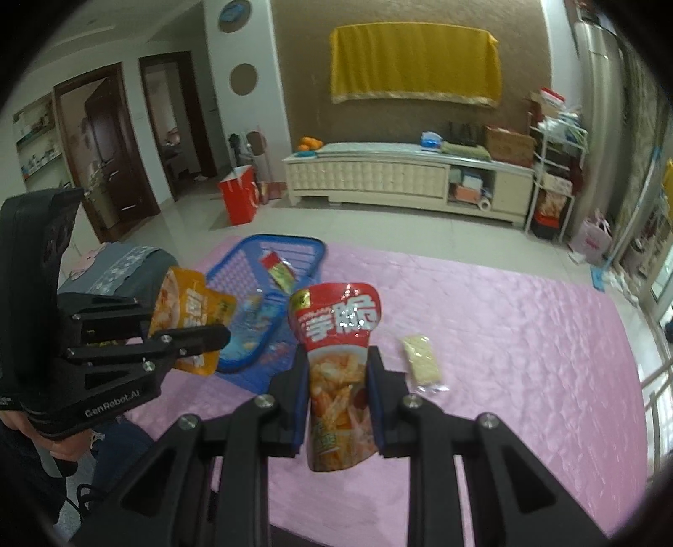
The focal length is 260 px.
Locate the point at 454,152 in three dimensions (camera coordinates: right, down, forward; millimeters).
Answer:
(694, -789, 1286)

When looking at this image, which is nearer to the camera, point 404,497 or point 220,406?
point 404,497

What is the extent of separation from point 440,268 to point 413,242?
2.884ft

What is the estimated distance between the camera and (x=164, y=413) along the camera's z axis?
0.32m

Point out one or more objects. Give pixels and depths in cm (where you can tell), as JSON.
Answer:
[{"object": "cream low cabinet", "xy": [400, 177], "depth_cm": 148.0}, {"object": "hanging yellow cloth", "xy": [412, 67]}]

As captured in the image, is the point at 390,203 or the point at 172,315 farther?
the point at 390,203

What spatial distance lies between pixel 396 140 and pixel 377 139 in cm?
13.8

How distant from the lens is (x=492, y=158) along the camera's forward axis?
123.2cm

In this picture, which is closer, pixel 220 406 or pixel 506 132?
pixel 220 406

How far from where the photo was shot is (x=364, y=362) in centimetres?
10.2

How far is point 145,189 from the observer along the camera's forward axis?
2.08m

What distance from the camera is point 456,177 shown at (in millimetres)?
1393

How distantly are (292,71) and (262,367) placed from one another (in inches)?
80.79

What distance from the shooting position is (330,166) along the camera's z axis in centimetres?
156.9

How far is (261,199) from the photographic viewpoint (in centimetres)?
195.0

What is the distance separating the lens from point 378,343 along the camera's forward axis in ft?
1.33

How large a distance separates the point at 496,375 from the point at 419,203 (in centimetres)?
141.6

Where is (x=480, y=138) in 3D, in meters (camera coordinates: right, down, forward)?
(0.958, -0.983, 1.328)
